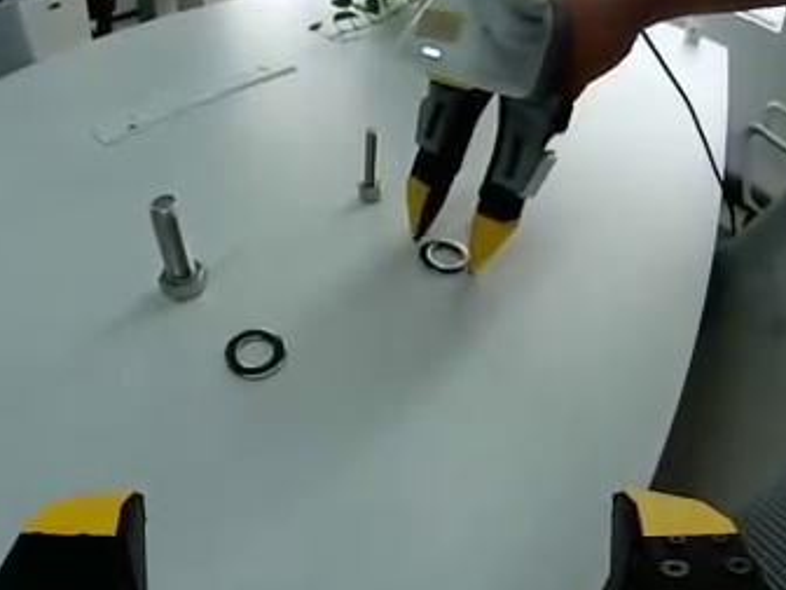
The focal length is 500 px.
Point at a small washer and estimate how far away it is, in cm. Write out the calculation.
Pixel: (260, 368)
Opposite edges: (225, 353), (286, 353)
Size in the image = 286 − 225 = 61 px
True size ≈ 3.5 cm
Depth = focal length × true size / size in the image = 500 × 3.5 / 61 = 28.7 cm
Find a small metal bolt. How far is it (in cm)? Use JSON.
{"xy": [370, 190], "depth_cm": 38.8}
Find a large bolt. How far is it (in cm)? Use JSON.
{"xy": [183, 279], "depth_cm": 30.2}
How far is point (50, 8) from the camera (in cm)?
167.7
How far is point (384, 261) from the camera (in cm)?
33.8
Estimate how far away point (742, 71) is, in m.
1.582
